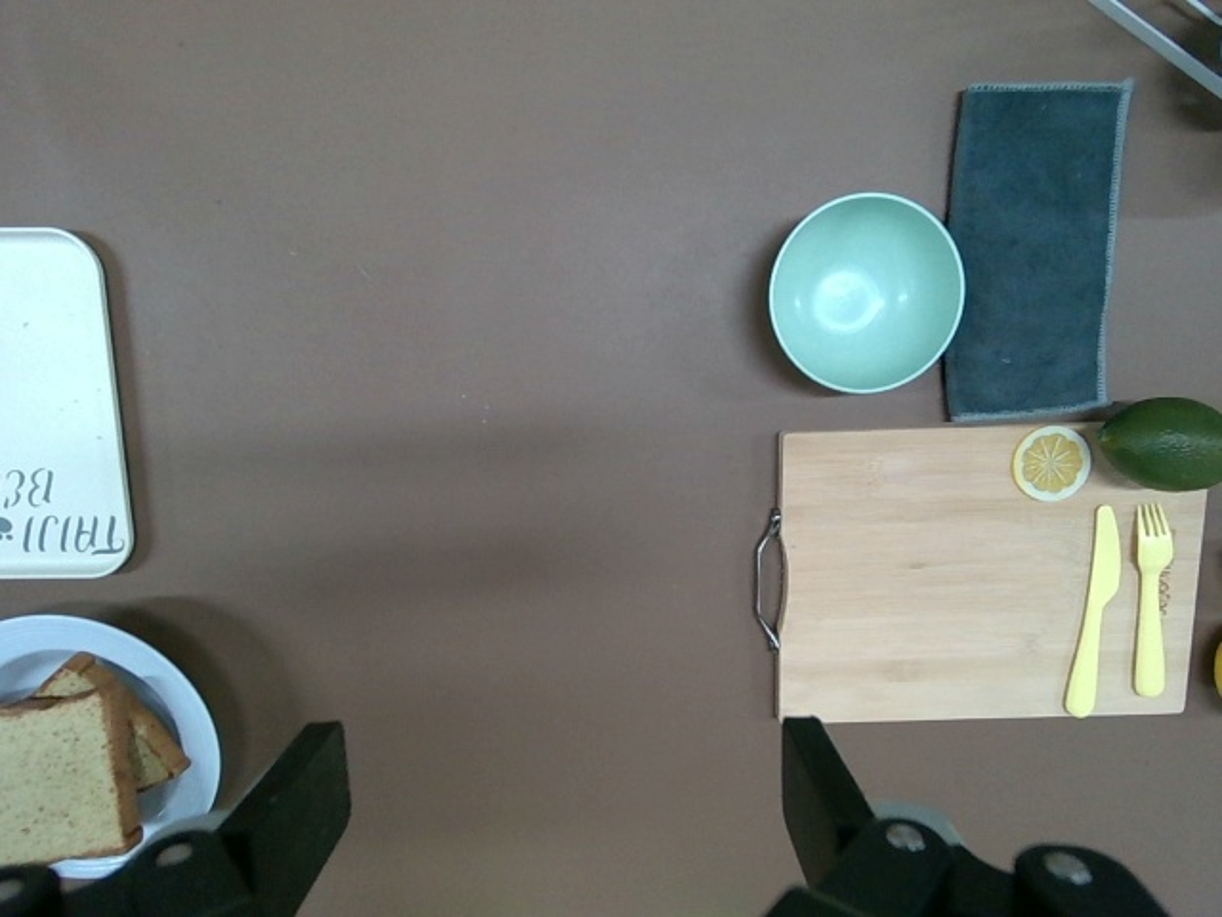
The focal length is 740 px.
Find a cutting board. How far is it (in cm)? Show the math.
Pixel: (965, 575)
Endpoints: (987, 427), (994, 717)
Apparent span = sqrt((994 - 987)^2 + (717 - 427)^2) = 290 px
Physical span ≈ 23.7 cm
Distance from the camera = focal length * physical span / apparent span = 740 * 23.7 / 290 = 60.5 cm
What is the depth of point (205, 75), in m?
0.53
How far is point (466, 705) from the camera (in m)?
0.60
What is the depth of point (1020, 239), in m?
0.54
